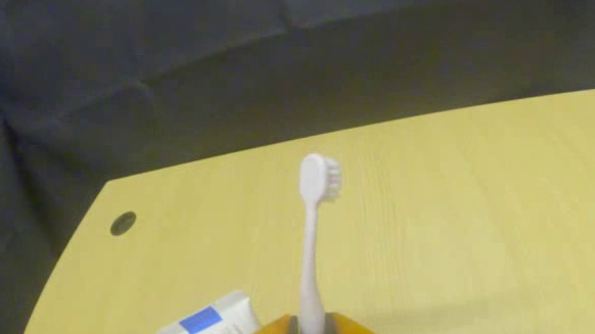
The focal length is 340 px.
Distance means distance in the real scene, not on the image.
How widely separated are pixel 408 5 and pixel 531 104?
0.867ft

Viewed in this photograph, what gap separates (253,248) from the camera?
1.226 feet

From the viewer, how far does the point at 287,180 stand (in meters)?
0.463

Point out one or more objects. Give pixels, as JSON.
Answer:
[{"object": "toothbrush", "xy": [312, 306]}]

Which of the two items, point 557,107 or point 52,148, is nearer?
point 557,107

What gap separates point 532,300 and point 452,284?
8.0cm

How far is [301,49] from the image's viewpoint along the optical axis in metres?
0.456

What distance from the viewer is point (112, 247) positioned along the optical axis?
456 mm

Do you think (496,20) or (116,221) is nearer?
(496,20)

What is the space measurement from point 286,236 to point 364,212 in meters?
0.095

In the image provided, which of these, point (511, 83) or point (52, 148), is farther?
point (52, 148)

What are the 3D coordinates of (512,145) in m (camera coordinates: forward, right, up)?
(0.375, 0.286, 0.035)

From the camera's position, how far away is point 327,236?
356 millimetres

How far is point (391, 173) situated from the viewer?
16.15 inches

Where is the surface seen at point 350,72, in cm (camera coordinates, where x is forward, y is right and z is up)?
(46.6, 7.7, 16.0)

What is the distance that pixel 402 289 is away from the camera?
0.895ft

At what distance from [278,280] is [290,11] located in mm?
395

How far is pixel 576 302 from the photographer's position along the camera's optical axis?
0.189m
